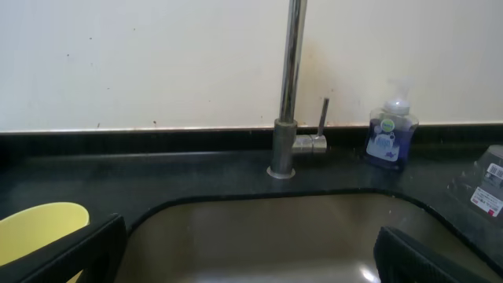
With focus locked on the soap bottle located at x=394, y=124, does the yellow cup sit in front of the focus or behind the focus?

in front of the focus

Taking image rows numbered from the bottom, is the row of the yellow cup minus the row of the faucet negative or positive?

negative

Which way should the gripper drift, right or left, to steer clear of the soap bottle located at x=394, y=124?

left

Laying a cloth over one half of the frame, right or left, which half leaves the yellow cup uncovered?

right

If the image were flipped left-to-right, on which side of the faucet would the soap bottle located at x=394, y=124 be, left or right?

left

Does the yellow cup come before or after the image centre in a left-to-right scan?

before

